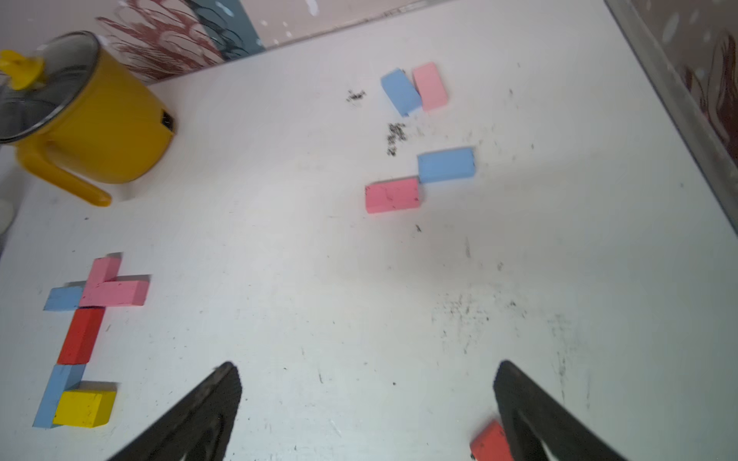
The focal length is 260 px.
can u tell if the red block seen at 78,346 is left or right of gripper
left
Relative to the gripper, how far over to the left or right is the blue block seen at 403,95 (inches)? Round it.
right: 2
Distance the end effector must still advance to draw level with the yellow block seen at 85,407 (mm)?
107
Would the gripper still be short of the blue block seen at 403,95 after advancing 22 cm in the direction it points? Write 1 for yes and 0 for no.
1
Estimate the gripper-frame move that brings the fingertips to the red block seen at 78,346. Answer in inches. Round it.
left: 14, down: 7, forward: 6
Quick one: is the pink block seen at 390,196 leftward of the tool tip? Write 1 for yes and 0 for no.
0
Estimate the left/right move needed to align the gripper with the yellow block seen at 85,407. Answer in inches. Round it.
left: 12
